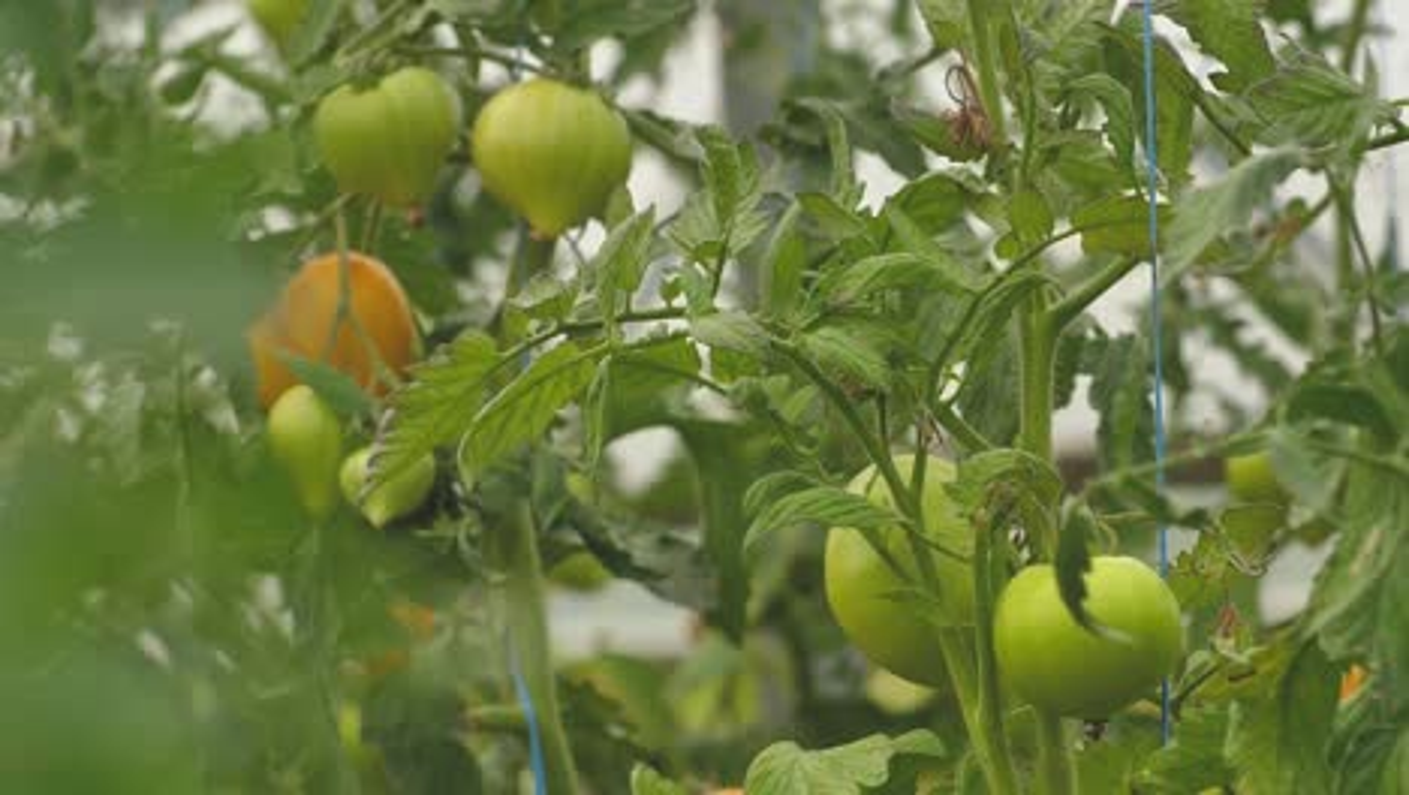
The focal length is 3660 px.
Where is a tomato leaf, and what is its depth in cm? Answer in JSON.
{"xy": [435, 405], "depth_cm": 122.6}
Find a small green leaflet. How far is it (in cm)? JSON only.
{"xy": [817, 513], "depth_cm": 113.2}
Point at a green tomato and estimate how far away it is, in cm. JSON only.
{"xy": [883, 585], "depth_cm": 122.0}
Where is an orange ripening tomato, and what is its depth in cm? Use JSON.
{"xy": [353, 332], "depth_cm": 169.5}
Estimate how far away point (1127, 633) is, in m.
1.11
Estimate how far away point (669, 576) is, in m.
1.86
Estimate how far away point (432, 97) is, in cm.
172.7
